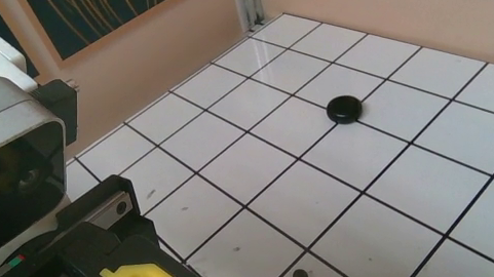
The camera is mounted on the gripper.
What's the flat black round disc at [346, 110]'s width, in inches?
Roughly 1.9 inches
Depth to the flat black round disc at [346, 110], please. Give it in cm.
Roughly 55.5 centimeters
